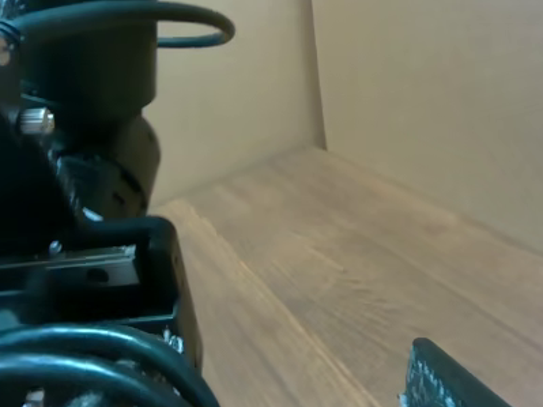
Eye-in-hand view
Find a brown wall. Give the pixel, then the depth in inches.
[521, 104], 24.5 inches
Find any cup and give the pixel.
The camera can't see the cup from here.
